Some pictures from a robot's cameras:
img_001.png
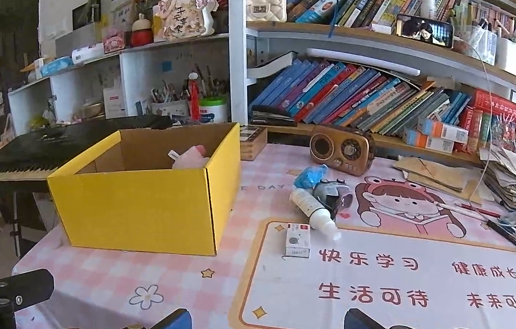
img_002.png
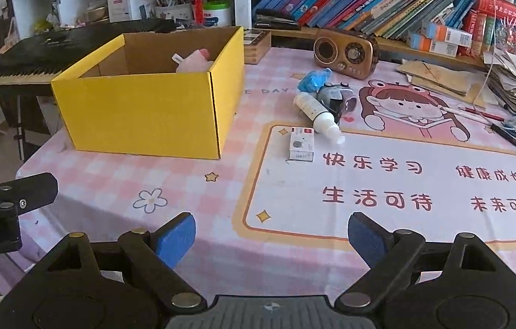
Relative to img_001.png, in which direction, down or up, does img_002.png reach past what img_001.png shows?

Down.

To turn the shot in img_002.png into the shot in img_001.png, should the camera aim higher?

Yes.

